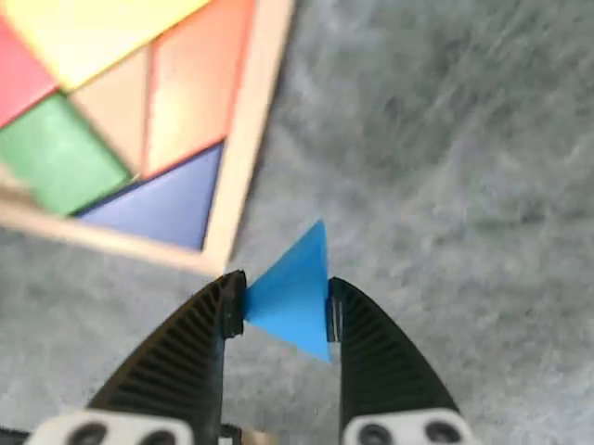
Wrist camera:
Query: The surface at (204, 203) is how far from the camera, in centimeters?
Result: 15.7 centimeters
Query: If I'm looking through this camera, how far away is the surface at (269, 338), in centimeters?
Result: 20.6 centimeters
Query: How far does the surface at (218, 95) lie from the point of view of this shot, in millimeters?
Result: 134 millimeters
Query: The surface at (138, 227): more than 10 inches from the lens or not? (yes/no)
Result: no
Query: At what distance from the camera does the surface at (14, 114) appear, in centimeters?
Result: 13.9 centimeters
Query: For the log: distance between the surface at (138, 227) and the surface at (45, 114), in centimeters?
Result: 4.9 centimeters
